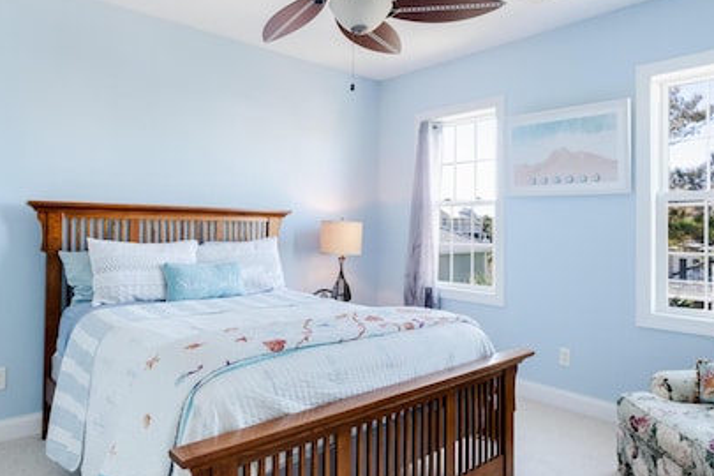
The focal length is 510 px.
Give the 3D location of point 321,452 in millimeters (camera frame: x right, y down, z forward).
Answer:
(-123, 748, 1820)

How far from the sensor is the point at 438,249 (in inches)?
183

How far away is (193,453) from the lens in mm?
1412

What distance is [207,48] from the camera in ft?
12.6

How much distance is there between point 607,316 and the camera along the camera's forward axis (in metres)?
3.41

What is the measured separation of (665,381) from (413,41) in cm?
283

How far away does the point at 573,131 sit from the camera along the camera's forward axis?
354cm

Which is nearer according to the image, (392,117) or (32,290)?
(32,290)

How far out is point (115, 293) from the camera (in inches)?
114

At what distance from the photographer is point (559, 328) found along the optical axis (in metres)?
3.67

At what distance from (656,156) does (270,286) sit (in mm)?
2694

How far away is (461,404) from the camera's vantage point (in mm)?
2334

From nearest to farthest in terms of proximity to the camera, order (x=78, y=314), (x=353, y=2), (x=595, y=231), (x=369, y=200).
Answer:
(x=353, y=2), (x=78, y=314), (x=595, y=231), (x=369, y=200)

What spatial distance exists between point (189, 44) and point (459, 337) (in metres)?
2.86

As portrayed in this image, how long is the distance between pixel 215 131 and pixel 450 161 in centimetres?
204

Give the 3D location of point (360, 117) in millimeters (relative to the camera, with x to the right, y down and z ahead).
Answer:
(34, -1175, 4945)

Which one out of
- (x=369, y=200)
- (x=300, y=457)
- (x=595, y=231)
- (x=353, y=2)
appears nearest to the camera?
(x=300, y=457)

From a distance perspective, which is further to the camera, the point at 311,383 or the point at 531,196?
the point at 531,196

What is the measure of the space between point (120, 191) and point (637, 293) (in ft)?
11.3

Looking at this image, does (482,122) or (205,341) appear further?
(482,122)

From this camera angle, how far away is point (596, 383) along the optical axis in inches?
137

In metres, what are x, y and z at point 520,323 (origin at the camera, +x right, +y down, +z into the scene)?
(1.24, 0.64, 3.90)

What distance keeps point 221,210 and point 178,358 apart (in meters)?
2.14
